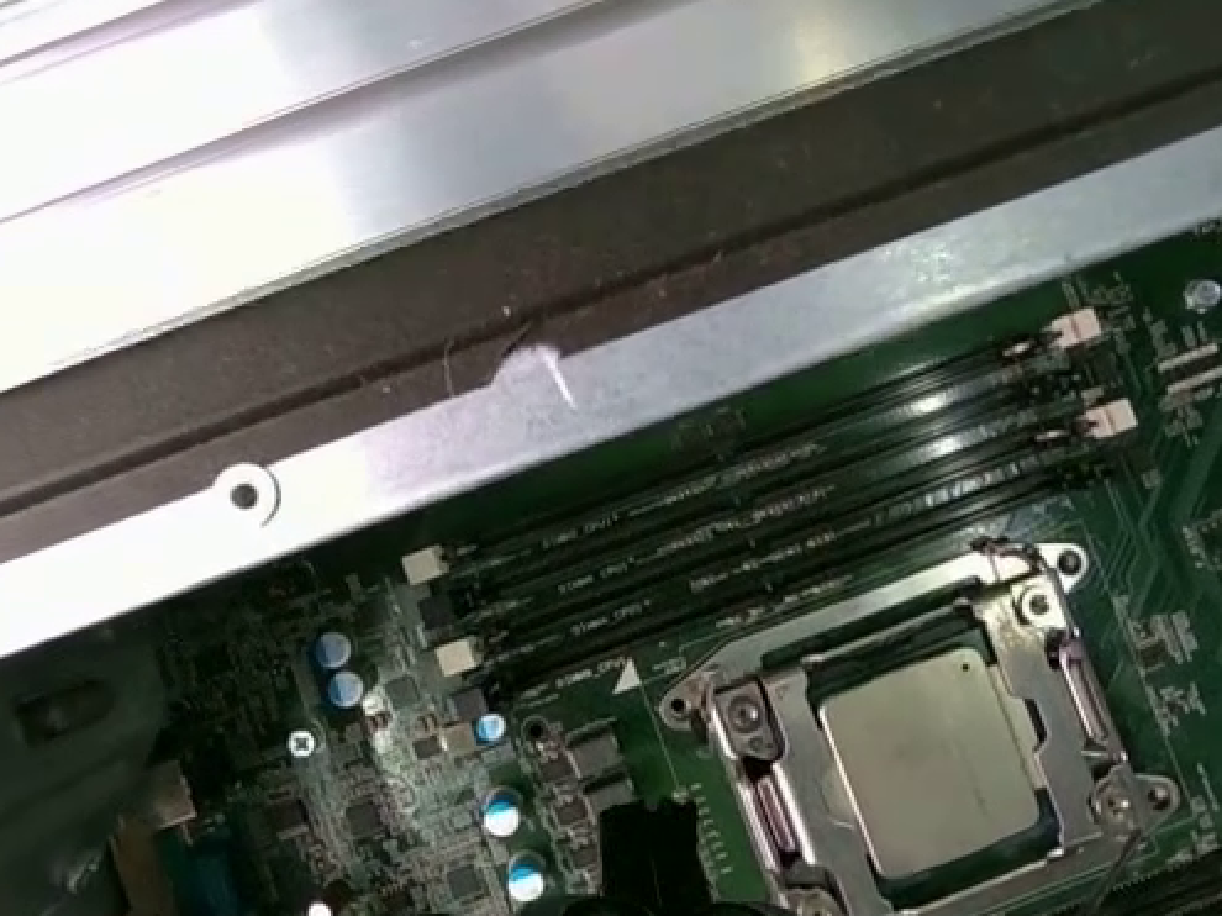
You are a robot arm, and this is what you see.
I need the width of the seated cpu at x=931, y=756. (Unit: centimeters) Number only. 3.7
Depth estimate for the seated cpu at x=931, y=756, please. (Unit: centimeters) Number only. 21.0
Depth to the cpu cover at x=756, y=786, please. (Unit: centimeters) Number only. 21.4
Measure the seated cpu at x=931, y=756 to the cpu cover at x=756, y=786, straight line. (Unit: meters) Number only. 0.038
